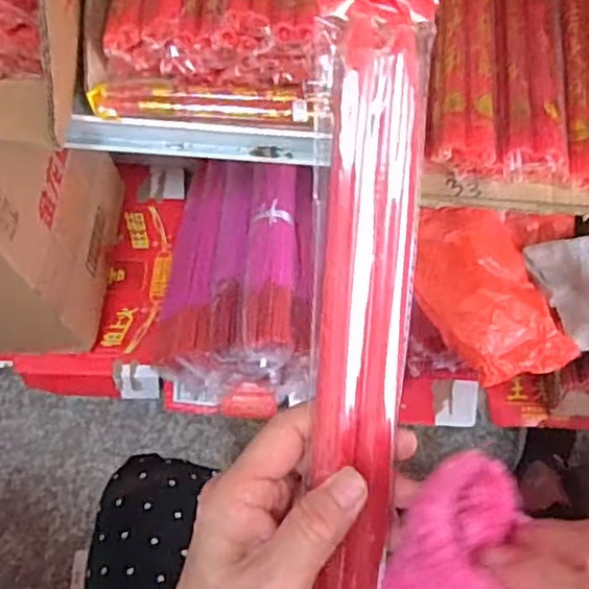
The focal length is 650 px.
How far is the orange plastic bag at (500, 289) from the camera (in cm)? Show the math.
Opposite edges: (429, 209), (522, 376)
Physical size ≈ 26.6 cm
Size in pixels = sqrt((522 - 429)^2 + (376 - 209)^2) = 191 px
Depth = focal length * physical size / size in pixels = 650 * 26.6 / 191 = 90.5 cm
